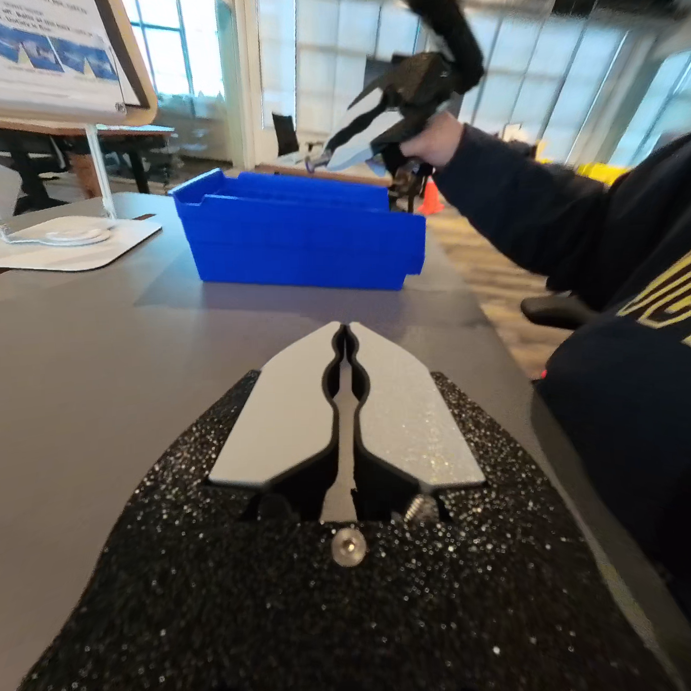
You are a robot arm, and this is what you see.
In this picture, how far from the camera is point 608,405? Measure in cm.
18.3cm.
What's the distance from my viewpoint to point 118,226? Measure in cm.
49.5cm.
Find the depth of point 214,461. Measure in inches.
2.7in.
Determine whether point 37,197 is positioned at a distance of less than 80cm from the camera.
No.
